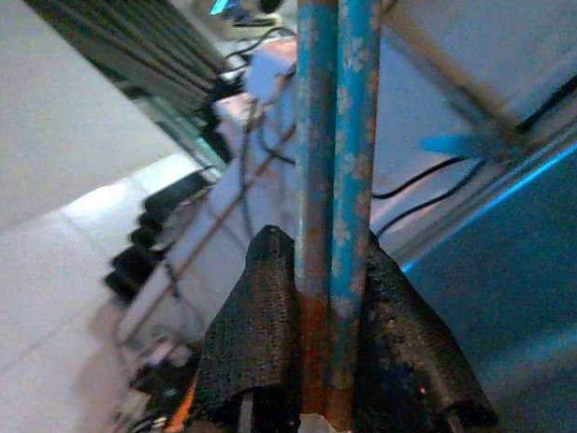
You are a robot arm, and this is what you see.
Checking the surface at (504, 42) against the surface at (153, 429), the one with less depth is the surface at (504, 42).
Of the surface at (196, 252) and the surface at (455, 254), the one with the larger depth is the surface at (196, 252).
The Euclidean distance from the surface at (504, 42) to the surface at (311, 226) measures 40 cm.
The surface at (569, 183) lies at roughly 31 cm from the camera.
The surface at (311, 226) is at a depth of 7 cm.
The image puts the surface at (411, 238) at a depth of 42 cm.
